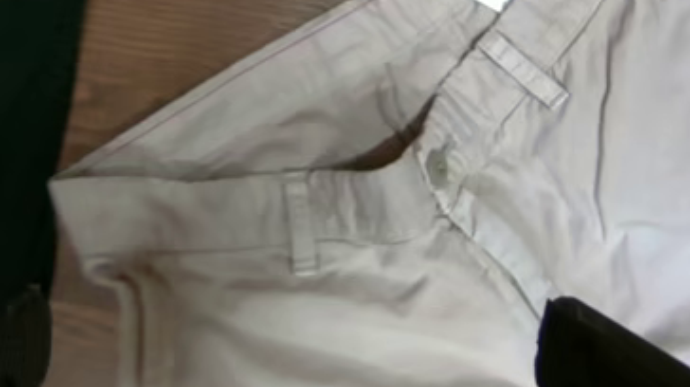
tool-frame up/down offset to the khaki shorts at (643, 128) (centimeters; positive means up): -9
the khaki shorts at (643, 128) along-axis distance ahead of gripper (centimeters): 24
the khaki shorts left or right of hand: right
